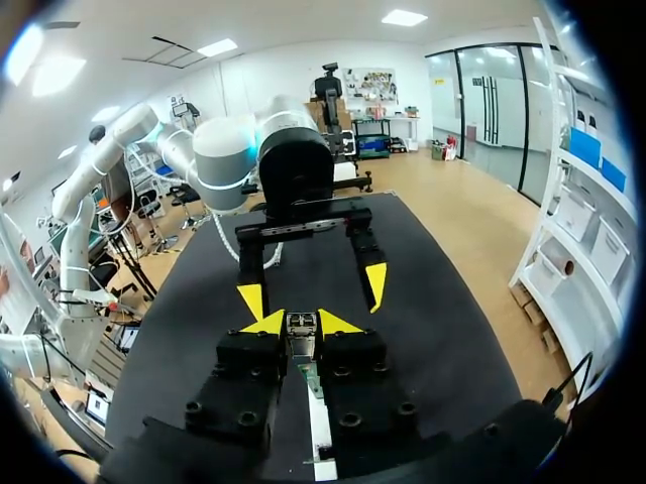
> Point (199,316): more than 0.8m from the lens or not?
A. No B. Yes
A.
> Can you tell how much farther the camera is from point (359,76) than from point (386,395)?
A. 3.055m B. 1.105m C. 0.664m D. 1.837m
A.
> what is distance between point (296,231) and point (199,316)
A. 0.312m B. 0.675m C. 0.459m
A.
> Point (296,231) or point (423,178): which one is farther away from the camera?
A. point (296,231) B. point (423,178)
B.
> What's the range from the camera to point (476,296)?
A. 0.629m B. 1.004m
B.
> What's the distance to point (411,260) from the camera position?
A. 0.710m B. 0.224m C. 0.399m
C.
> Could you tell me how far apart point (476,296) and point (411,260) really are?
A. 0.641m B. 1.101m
B.
